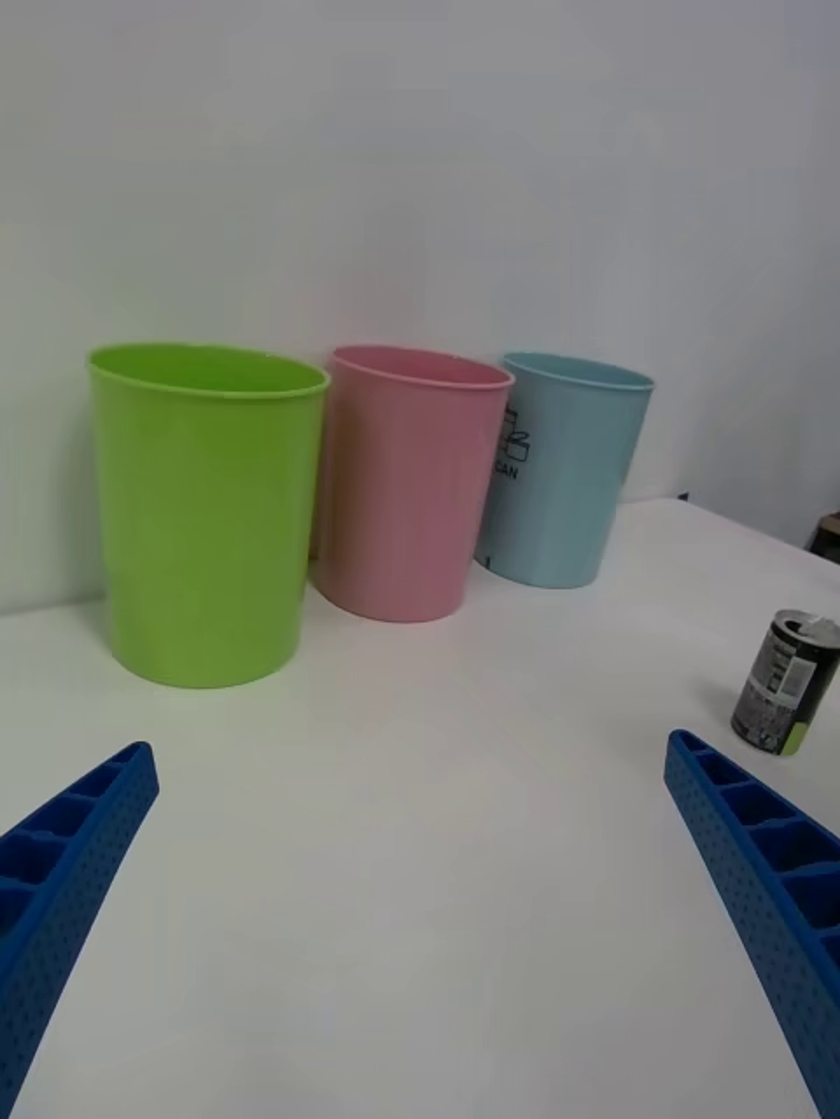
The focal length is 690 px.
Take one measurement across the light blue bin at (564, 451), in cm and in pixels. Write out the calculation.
True span ≈ 25.3 cm
Opposite edges: (543, 586), (581, 360)
Span in pixels = √((581 − 543)² + (586 − 360)²) = 229 px
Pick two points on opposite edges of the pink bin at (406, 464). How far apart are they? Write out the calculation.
True span ≈ 25.0 cm
Opposite edges: (364, 616), (425, 352)
Span in pixels = √((425 − 364)² + (616 − 352)²) = 271 px
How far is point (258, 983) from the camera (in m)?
0.309
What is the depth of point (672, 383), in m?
0.939
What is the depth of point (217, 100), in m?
0.471
